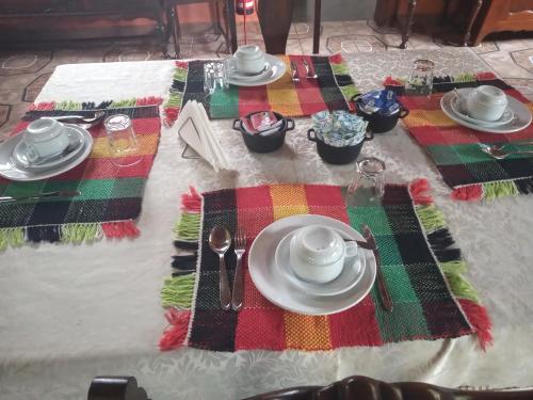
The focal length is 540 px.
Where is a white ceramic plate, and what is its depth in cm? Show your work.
Pixel: (285, 287)
Edge pixels: (249, 252), (369, 290)
Span in the image = √((369 - 249)² + (290 - 252)²) = 126 px
True span ≈ 20.4 cm
Depth = focal length × true span / span in the image = 540 × 20.4 / 126 = 87.4 cm
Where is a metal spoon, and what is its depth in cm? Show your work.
Pixel: (221, 249)
Edge pixels: (217, 225), (226, 309)
Span in the image = √((226 - 217)² + (309 - 225)²) = 84 px
True span ≈ 15.0 cm
Depth = focal length × true span / span in the image = 540 × 15.0 / 84 = 96.4 cm
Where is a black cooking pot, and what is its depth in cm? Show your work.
Pixel: (337, 152)
Edge pixels: (307, 138), (360, 152)
Span in the image = √((360 - 307)² + (152 - 138)²) = 55 px
True span ≈ 11.5 cm
Depth = focal length × true span / span in the image = 540 × 11.5 / 55 = 112.9 cm
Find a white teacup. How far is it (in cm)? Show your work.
Pixel: (319, 253)
Edge pixels: (290, 255), (356, 251)
Span in the image = √((356 - 290)² + (255 - 251)²) = 66 px
True span ≈ 10.4 cm
Depth = focal length × true span / span in the image = 540 × 10.4 / 66 = 85.1 cm
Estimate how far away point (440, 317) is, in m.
0.847
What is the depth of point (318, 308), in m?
0.833
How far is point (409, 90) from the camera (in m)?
1.375
